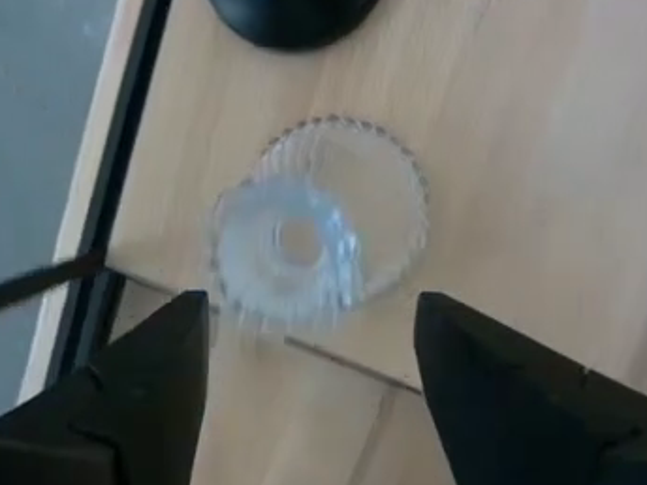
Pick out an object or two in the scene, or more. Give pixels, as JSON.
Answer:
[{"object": "clear glass candle holder", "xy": [315, 243]}]

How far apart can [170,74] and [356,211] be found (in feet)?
0.29

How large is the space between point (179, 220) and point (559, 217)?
0.14m

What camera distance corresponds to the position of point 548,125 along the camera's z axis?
0.21 meters

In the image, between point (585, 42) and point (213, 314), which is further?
point (213, 314)

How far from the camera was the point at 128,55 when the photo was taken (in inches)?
10.07

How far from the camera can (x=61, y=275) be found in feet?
0.70

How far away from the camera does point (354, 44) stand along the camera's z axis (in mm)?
215

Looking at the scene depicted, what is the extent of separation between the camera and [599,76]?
8.03 inches

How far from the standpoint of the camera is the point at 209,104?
0.746 ft

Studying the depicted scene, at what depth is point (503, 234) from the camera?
0.22 m

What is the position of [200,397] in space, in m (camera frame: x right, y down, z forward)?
(-0.020, 0.024, 0.095)

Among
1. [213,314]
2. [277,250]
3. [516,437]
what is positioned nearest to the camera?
[516,437]

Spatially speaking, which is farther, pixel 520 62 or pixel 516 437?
pixel 520 62

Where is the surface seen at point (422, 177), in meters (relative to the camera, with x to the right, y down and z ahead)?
(0.034, -0.023, 0.218)

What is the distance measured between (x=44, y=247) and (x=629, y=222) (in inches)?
49.20

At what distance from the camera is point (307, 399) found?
28.7cm

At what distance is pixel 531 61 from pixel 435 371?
0.14 meters
